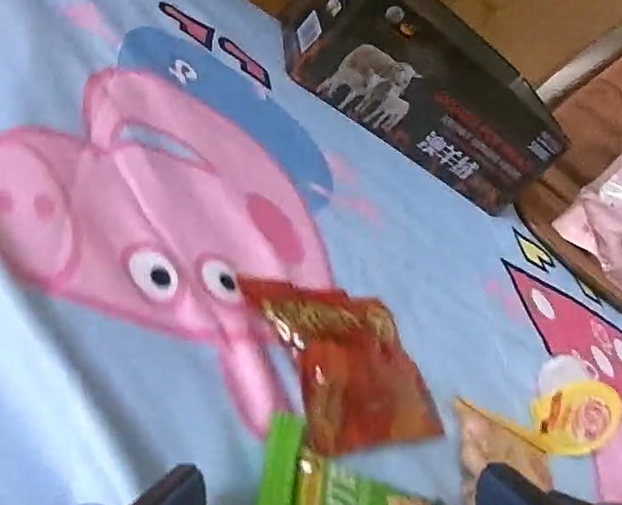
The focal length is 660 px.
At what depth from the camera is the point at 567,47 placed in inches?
20.74

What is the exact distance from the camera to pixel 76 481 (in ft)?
0.46

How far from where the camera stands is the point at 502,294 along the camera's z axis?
384mm

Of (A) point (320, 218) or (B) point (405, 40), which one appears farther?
(B) point (405, 40)

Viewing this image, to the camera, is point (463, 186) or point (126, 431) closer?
point (126, 431)

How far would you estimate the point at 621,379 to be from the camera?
439 mm

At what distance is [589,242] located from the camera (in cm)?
57.0

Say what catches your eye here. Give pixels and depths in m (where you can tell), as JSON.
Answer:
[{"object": "black tin box", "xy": [423, 99], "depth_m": 0.404}, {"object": "red packet", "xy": [362, 372], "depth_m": 0.243}, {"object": "yellow-lidded cup", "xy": [577, 416]}]

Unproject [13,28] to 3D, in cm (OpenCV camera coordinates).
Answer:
(-11.9, -9.2, 23.4)

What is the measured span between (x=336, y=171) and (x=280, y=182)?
0.182 feet

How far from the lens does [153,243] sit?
0.22 meters

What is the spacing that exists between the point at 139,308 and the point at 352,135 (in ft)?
0.75

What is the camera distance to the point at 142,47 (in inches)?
11.51

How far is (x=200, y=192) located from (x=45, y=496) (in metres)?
0.14

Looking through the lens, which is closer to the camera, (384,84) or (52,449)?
(52,449)

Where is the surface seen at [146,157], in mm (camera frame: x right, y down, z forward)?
(-62, -36, 241)

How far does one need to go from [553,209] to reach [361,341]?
1.329ft

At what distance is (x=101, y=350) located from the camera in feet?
0.57
